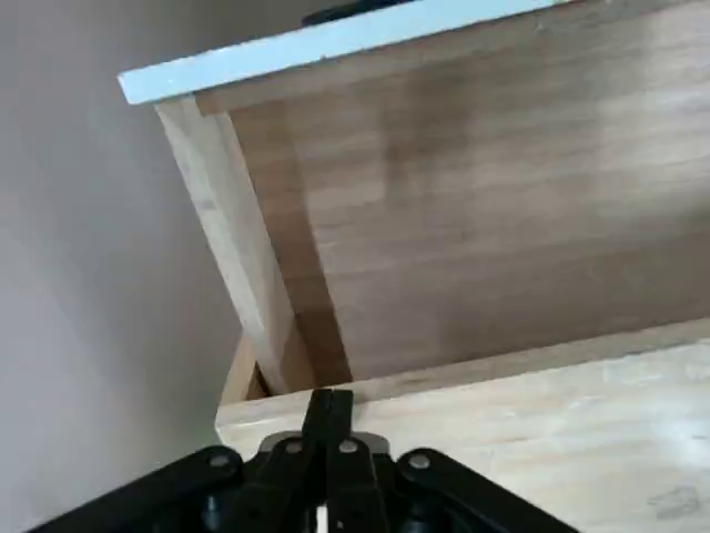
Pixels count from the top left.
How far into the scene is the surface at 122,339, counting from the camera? 15.5 inches or so.
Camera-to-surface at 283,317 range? Depth: 8.4 inches.
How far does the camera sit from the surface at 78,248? 13.7 inches from the camera.
